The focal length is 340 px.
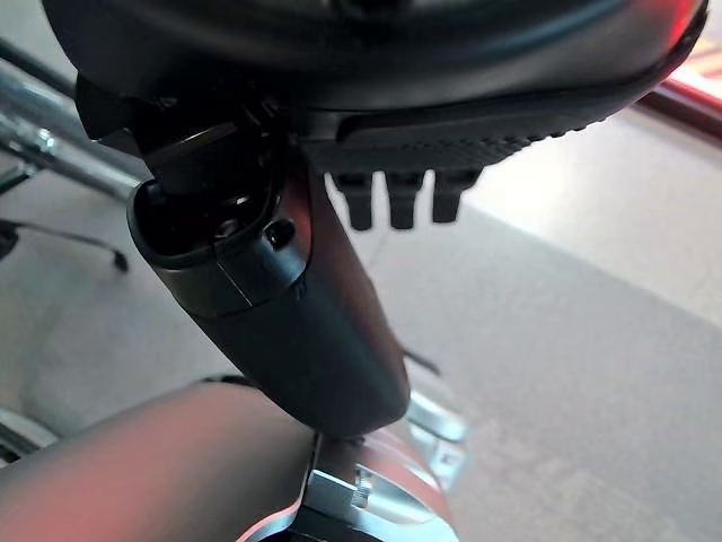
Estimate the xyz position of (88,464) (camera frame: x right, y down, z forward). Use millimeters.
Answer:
(-106, 72, 132)

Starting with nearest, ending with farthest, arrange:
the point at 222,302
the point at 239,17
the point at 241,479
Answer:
1. the point at 239,17
2. the point at 222,302
3. the point at 241,479

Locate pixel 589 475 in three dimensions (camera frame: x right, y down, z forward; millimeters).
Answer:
(366, 313, 547)

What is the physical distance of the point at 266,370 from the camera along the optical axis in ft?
0.27

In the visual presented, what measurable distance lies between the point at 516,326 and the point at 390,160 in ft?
2.01

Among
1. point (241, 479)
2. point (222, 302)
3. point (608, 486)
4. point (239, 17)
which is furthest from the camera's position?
point (608, 486)

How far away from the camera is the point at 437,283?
657mm

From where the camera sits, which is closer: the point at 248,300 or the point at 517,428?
the point at 248,300

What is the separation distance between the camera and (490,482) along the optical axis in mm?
586

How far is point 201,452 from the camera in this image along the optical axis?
0.458 feet

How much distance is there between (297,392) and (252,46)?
74mm

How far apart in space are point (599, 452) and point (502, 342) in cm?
21.9

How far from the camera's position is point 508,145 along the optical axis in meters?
0.07

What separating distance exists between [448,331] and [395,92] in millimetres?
625

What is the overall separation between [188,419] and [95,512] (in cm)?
5.1

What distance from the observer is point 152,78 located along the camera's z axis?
0.159 feet

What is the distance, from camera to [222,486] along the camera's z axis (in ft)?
0.40

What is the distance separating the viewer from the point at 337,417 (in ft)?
0.32

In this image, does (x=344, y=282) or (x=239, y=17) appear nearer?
(x=239, y=17)

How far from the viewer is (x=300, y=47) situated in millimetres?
44

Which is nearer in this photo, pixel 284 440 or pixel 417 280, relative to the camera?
pixel 284 440

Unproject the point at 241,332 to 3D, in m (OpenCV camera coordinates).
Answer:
(-0.025, 0.011, 0.073)

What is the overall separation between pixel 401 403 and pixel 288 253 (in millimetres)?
67
